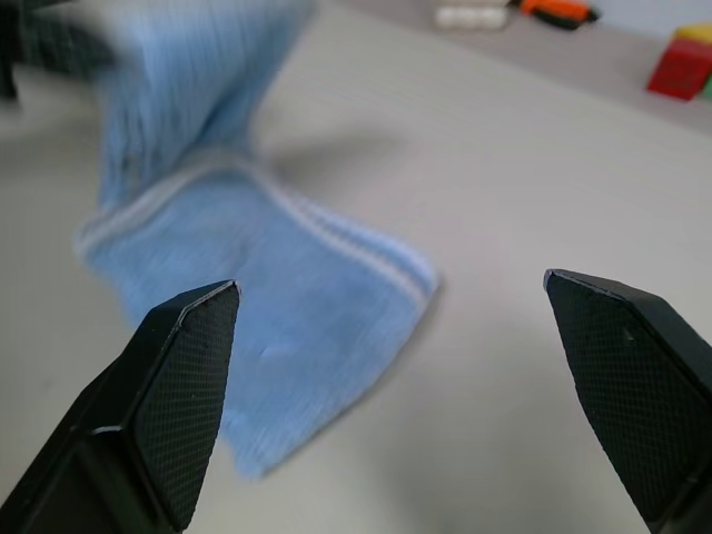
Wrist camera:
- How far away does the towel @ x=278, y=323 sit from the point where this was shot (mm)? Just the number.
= 213
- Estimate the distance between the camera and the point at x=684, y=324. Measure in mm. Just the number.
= 69
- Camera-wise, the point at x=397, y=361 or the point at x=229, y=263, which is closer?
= point at x=397, y=361
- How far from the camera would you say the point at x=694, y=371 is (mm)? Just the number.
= 60
